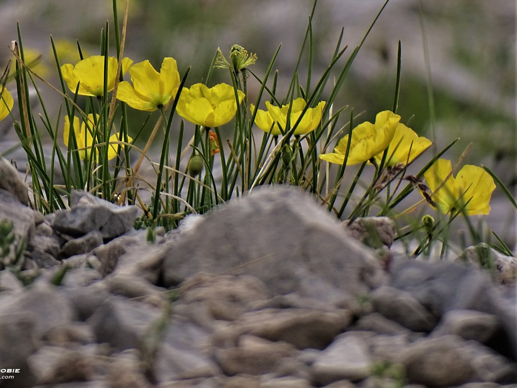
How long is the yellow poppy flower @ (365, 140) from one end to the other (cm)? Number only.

4.4

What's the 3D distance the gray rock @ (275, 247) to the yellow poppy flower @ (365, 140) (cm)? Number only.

10.5

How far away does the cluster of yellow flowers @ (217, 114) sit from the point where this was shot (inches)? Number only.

21.9

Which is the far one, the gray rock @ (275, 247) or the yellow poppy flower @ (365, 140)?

yellow poppy flower

